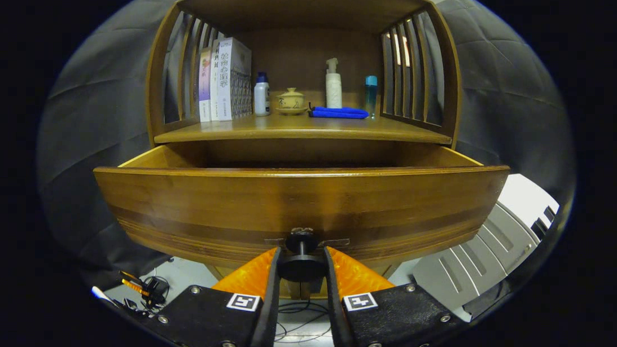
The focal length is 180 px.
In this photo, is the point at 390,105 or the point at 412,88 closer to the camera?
the point at 412,88

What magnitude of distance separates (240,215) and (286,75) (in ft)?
1.76

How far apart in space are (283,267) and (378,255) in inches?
4.32

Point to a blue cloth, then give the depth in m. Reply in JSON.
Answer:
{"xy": [339, 112], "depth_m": 0.411}

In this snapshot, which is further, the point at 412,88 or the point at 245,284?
the point at 412,88

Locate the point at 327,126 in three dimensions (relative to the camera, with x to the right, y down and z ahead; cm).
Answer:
(3.0, -8.4, 27.8)

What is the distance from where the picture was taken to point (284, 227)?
0.481 feet

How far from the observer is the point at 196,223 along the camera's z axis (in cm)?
14.4

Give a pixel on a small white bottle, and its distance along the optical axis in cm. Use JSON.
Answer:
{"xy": [261, 95], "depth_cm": 41.8}

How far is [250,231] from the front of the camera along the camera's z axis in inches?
5.87

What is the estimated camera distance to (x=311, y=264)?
0.11 m

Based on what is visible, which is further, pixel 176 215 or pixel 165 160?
pixel 165 160

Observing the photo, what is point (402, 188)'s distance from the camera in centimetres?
13.7

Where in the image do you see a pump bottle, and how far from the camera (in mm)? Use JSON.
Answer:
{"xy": [333, 84], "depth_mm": 447}

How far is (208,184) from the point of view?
0.13 meters

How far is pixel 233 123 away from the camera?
1.081 ft

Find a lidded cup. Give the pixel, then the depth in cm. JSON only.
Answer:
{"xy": [291, 100], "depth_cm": 43.1}

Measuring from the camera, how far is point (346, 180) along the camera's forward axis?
0.432 feet

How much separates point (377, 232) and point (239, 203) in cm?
12.5

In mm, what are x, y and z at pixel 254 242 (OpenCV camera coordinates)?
(-49, 73, 154)

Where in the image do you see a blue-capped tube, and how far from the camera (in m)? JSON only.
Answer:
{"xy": [371, 95], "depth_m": 0.456}

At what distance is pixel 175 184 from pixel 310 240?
12.6 cm

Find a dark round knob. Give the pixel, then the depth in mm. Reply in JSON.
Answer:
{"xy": [301, 265], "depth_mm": 110}
